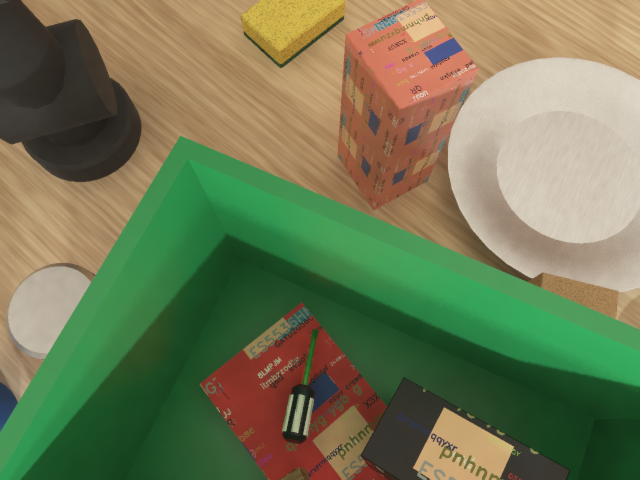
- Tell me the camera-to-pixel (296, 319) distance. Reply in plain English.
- 49.0 cm.
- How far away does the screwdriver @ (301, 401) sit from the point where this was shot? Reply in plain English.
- The camera is 43.7 cm from the screwdriver @ (301, 401).
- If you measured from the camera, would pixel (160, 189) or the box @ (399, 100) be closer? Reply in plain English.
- Pixel (160, 189), it seems.
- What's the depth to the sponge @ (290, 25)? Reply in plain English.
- The camera is 57.4 cm from the sponge @ (290, 25).
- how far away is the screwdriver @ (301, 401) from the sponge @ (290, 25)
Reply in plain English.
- That's roughly 39.1 cm.
